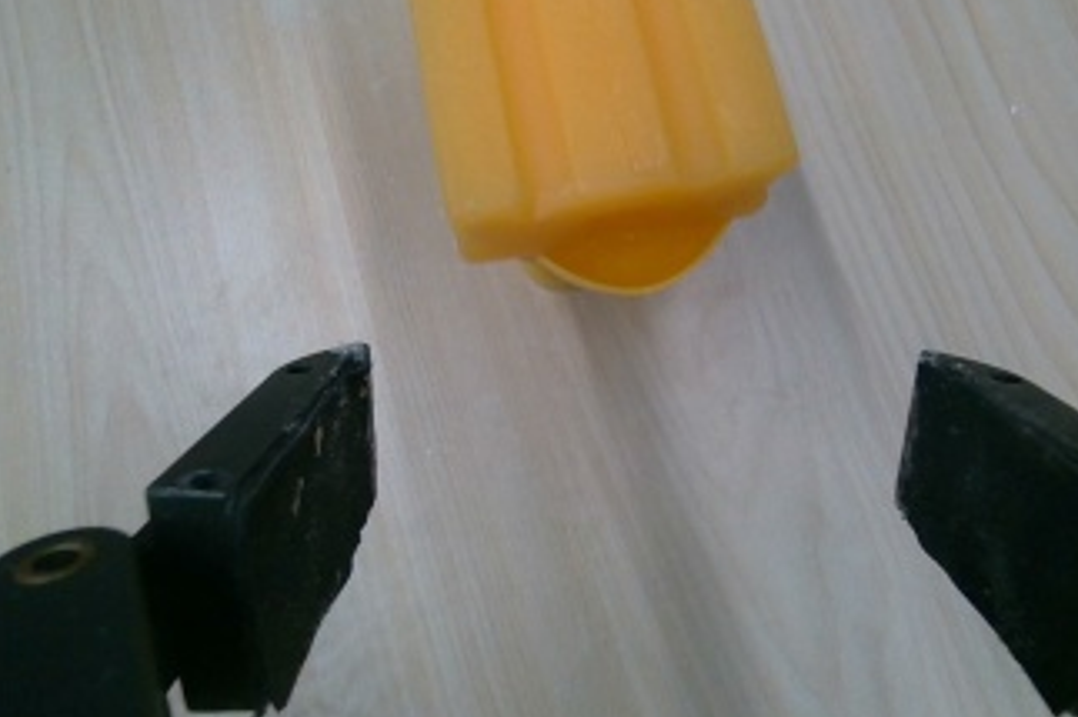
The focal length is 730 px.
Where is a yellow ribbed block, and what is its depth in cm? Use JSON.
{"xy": [612, 138], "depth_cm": 14.4}
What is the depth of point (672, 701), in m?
0.20
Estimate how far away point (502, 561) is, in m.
0.21
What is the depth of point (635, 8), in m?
0.15
